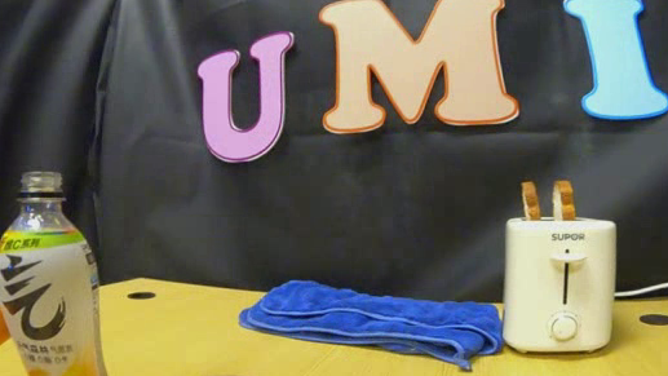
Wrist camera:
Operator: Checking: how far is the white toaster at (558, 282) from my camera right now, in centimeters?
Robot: 38.8 cm
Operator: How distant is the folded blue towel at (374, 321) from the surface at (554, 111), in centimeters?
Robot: 54.7 cm
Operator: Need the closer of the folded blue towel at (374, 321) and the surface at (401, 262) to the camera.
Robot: the folded blue towel at (374, 321)
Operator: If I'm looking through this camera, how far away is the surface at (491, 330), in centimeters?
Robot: 44.0 cm
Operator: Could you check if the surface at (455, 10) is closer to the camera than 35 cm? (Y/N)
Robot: N
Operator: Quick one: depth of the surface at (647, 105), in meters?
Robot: 0.591 m
